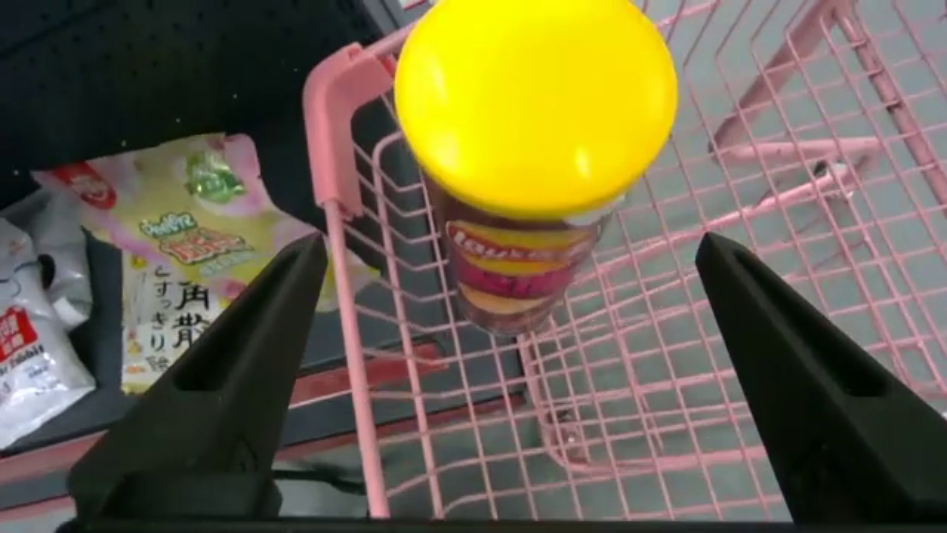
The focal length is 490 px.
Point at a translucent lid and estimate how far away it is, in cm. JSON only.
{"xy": [537, 80], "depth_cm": 12.5}
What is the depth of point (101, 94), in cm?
45.9
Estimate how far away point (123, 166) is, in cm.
31.1
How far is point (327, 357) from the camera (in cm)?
44.8
